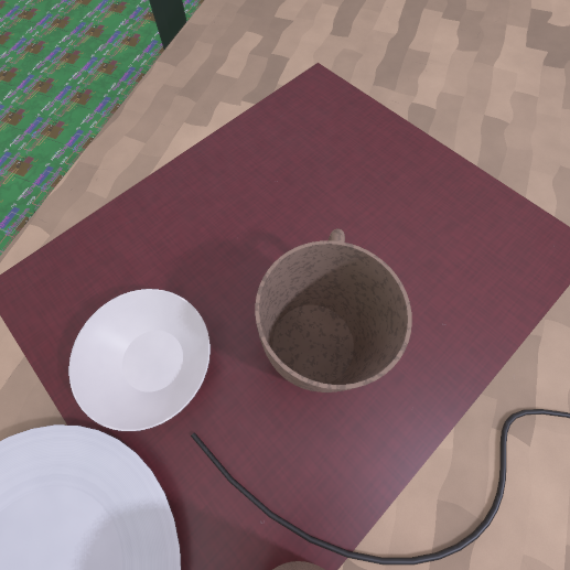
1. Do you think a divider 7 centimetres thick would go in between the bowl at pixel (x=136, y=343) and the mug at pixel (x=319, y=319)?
no
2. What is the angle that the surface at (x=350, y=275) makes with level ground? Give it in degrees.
around 87 deg
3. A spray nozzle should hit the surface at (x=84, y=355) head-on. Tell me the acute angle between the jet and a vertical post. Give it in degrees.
around 48 deg
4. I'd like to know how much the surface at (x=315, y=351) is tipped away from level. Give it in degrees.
around 0 deg
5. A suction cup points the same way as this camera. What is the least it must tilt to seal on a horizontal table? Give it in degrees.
around 22 deg
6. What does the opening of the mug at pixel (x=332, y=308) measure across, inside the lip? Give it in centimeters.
around 9 centimetres
